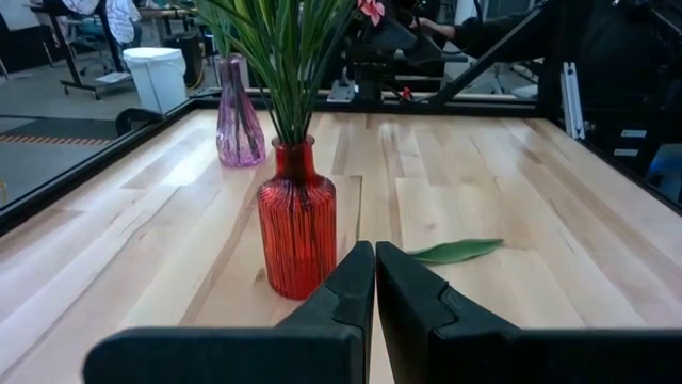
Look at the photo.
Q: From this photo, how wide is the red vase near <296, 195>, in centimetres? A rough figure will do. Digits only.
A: 5
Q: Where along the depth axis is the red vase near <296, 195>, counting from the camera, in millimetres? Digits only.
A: 240
